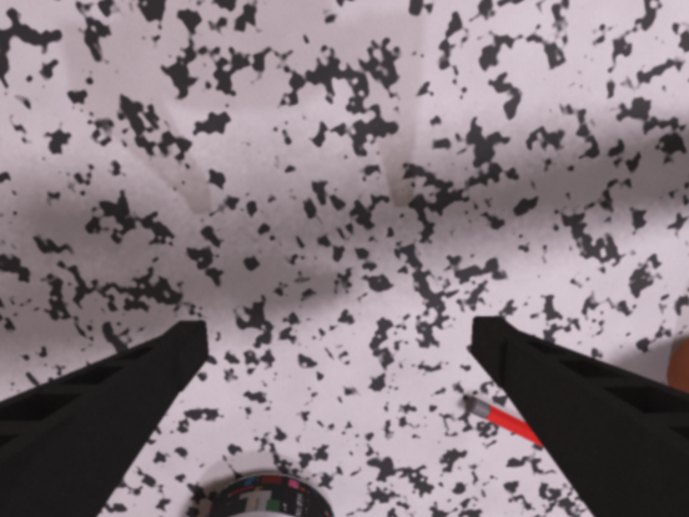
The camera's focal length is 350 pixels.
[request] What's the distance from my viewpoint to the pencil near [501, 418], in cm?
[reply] ~21.2 centimeters
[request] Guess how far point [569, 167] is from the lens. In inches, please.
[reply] ~7.5 inches
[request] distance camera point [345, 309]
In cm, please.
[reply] ~20.1 centimeters
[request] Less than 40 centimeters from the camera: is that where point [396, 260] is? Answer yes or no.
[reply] Yes
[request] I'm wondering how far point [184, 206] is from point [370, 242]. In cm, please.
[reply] ~10.1 centimeters
